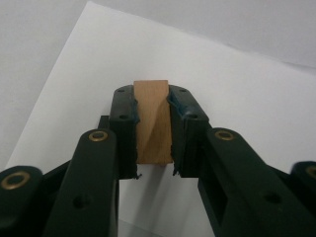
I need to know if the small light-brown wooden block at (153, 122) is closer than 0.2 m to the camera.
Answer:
Yes
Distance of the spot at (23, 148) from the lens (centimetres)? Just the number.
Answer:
10.4
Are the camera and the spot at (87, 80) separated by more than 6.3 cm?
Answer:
Yes
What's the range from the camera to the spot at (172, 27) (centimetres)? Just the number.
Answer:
12.5
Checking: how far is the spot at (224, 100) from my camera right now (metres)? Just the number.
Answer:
0.117
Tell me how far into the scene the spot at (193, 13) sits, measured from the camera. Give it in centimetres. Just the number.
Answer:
12.8
